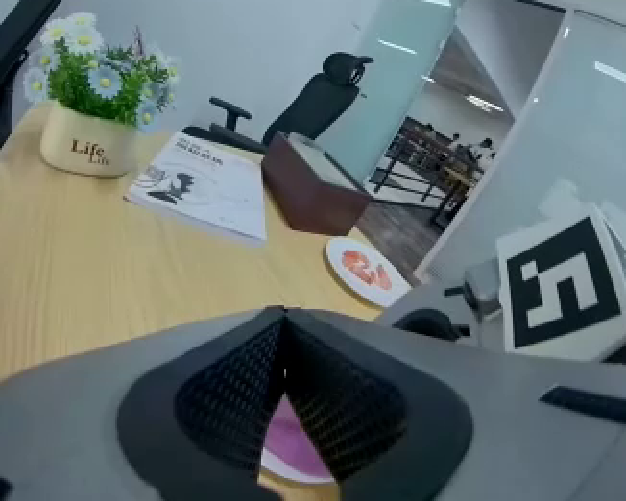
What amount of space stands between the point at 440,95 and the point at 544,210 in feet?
8.42

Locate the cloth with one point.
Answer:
(296, 446)

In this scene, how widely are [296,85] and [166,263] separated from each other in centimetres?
173.7

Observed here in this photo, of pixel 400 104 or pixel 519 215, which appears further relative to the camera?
pixel 400 104

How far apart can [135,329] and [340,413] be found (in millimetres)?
199

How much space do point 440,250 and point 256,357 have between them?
8.020ft

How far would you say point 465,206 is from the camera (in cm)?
213.0

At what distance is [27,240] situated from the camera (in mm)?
197

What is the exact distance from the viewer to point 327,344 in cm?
9.1

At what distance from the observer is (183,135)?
0.50 m

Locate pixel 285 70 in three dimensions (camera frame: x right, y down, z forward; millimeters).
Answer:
(-158, -1094, 1530)

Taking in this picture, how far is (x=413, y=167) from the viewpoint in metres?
3.80

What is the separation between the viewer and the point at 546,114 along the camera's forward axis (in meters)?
1.63

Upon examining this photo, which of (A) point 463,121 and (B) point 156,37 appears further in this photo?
(A) point 463,121

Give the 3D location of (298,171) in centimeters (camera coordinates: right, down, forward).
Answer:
(-2.4, -13.4, 48.3)

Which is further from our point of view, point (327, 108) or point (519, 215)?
point (519, 215)

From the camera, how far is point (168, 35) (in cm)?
104.6

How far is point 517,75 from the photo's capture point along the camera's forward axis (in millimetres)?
2433
